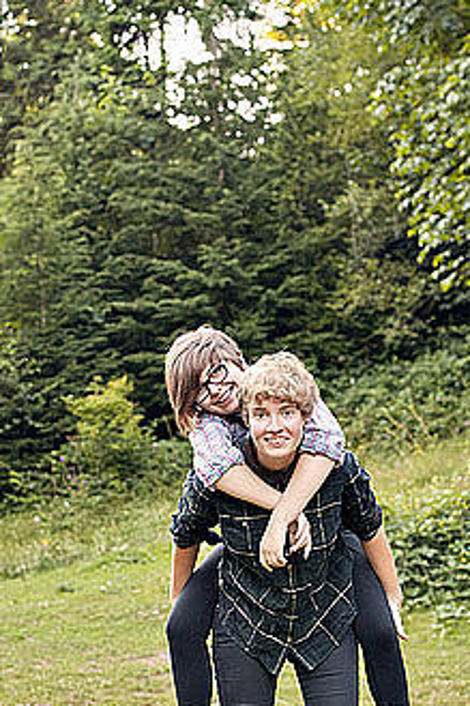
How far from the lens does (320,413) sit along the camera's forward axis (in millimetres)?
4379

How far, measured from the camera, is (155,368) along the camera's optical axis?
85.5 ft

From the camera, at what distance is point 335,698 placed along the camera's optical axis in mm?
4270

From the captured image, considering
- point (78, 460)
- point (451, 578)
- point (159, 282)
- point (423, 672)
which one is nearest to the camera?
point (423, 672)

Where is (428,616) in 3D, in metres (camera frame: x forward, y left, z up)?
(12.31, -1.85, -2.52)

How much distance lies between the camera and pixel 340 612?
433 cm

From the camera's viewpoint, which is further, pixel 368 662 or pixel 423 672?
pixel 423 672

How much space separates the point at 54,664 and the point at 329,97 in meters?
17.5

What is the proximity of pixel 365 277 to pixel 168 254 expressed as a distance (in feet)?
13.7

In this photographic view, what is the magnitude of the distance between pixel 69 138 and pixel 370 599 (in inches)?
928

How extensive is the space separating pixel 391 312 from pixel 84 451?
331 inches

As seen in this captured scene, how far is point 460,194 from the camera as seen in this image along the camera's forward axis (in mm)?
14192

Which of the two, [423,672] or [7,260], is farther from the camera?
[7,260]

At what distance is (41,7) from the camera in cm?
3139

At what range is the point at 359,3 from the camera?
624 inches

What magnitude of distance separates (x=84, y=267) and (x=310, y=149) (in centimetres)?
590

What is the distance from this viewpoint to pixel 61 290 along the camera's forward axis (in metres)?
25.9

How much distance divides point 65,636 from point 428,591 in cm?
374

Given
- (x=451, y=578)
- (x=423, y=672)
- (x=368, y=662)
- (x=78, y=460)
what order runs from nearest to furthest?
(x=368, y=662) → (x=423, y=672) → (x=451, y=578) → (x=78, y=460)

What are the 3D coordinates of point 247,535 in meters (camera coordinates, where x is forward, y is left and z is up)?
(4.28, -0.04, -0.60)

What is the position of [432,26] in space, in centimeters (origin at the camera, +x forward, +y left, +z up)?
(1493, -222, 365)

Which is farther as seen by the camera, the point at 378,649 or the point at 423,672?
the point at 423,672

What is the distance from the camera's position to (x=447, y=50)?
15851mm
